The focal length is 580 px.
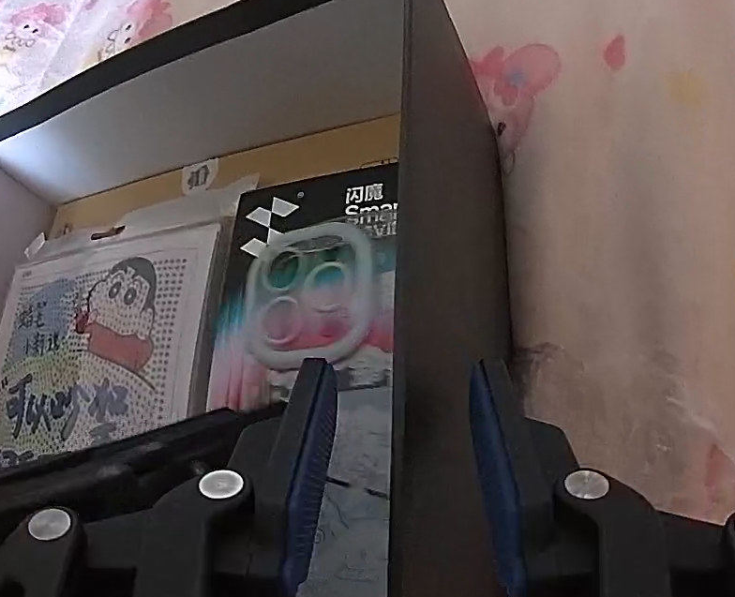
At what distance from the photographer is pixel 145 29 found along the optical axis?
40.1 cm

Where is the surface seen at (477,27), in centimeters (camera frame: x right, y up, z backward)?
(5.3, 13.1, -25.4)

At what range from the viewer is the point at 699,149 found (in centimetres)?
18.2

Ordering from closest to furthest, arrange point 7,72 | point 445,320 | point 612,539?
1. point 612,539
2. point 445,320
3. point 7,72

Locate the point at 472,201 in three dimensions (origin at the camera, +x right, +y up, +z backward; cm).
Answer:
(3.2, 3.0, -17.3)

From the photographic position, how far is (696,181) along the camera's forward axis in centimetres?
18.0

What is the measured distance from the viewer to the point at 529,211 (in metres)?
0.209

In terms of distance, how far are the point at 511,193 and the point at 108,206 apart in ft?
0.761

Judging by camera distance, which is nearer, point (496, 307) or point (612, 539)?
point (612, 539)

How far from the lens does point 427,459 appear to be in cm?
11.5

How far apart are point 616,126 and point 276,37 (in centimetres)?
14.0

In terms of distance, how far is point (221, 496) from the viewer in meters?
0.078

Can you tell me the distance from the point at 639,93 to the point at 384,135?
11.2cm

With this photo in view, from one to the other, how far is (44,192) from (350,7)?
0.241 meters

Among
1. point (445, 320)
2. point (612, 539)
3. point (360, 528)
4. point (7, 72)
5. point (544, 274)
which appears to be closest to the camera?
point (612, 539)

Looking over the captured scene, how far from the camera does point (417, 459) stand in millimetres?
111

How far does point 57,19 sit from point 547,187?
54.7cm

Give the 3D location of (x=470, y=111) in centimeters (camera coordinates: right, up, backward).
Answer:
(3.5, 6.4, -18.9)

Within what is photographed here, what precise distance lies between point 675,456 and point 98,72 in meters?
0.281

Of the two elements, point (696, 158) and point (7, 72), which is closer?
point (696, 158)

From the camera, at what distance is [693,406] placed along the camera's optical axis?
158mm

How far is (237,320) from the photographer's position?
0.215 metres

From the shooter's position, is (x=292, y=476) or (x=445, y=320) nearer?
(x=292, y=476)
